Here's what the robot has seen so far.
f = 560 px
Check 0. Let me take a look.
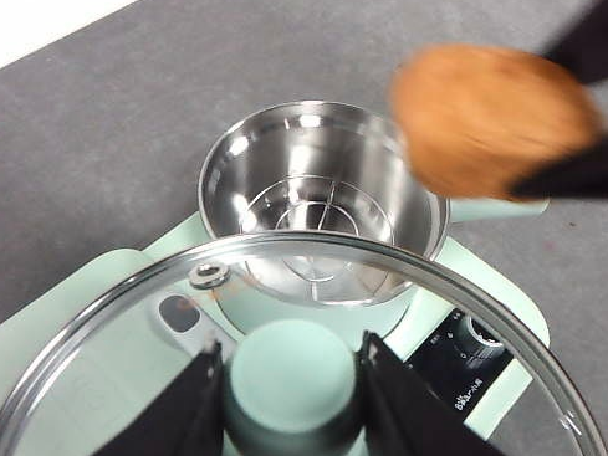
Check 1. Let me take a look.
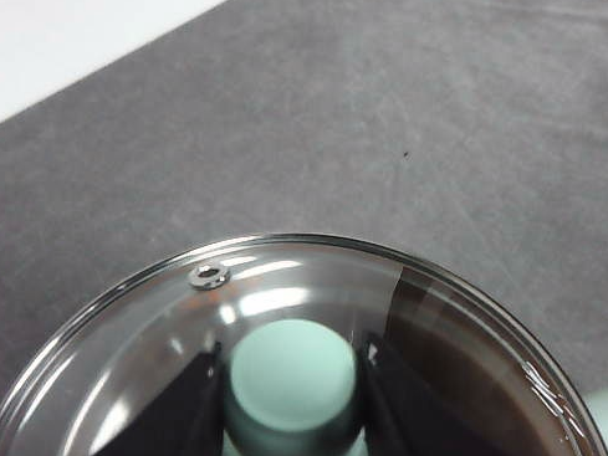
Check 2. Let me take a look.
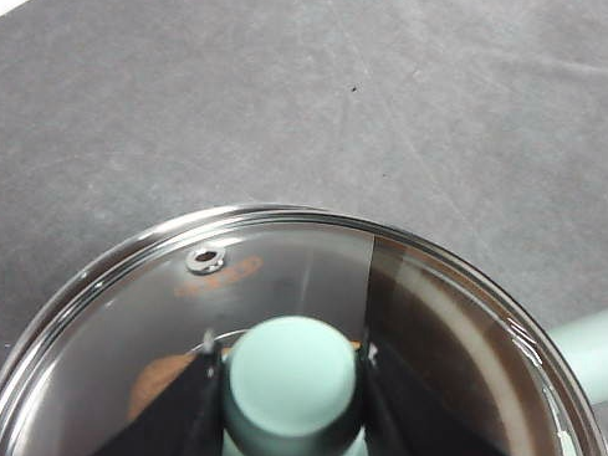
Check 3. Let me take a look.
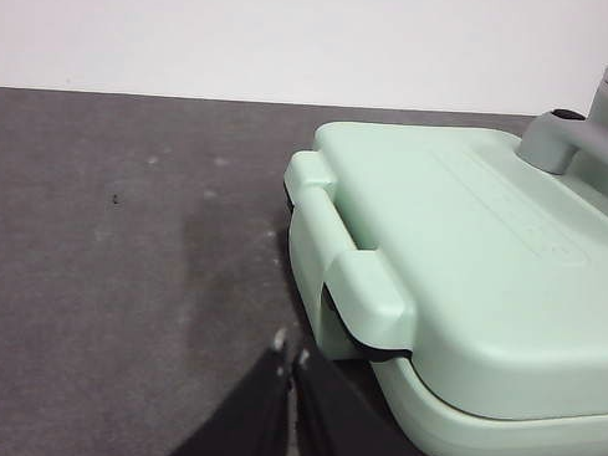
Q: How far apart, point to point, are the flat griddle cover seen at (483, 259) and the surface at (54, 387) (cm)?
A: 21.0
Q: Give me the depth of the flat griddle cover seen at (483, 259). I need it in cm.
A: 26.0
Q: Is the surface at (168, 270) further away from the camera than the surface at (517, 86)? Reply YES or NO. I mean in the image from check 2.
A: NO
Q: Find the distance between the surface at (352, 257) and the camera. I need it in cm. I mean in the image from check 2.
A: 18.3
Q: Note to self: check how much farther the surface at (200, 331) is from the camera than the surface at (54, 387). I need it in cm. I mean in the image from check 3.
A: 4.8
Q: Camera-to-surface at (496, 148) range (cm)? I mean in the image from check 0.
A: 16.6
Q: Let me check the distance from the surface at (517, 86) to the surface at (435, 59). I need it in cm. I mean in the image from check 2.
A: 6.9
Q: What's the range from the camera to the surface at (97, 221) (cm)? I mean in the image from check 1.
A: 40.1
